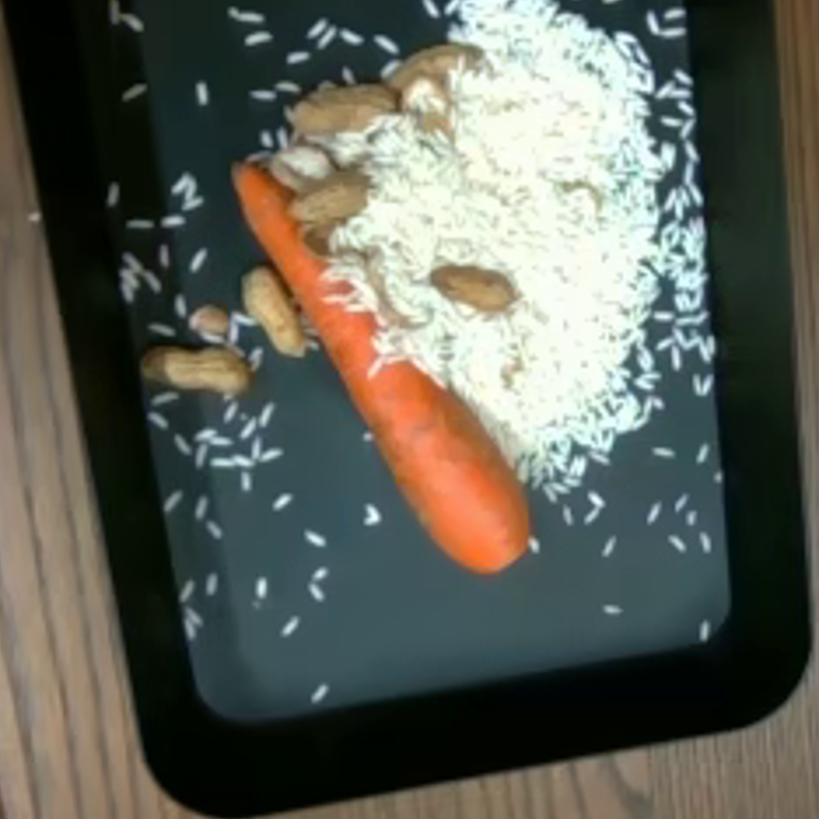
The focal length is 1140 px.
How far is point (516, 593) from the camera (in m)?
0.34
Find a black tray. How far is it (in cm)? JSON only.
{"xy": [449, 673], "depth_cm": 34.5}
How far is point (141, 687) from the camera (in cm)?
32.5
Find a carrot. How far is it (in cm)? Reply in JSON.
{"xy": [456, 481], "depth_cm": 31.1}
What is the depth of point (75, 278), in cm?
30.2
